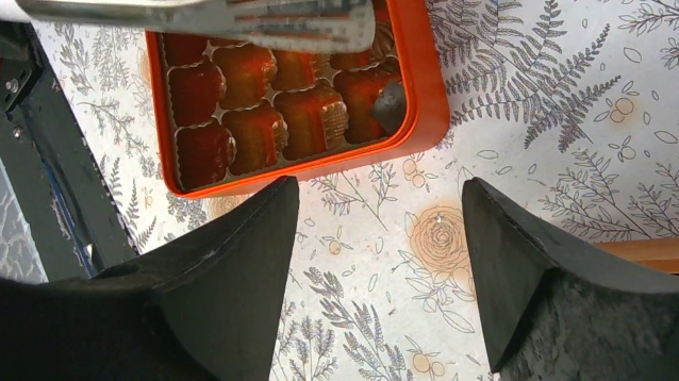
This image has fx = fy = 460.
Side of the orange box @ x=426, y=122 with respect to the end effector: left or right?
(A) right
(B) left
A
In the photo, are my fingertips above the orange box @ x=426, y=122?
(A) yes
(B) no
B
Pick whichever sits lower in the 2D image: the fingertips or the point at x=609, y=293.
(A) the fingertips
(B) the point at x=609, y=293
B
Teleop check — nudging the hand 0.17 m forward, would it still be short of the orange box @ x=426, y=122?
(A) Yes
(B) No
B
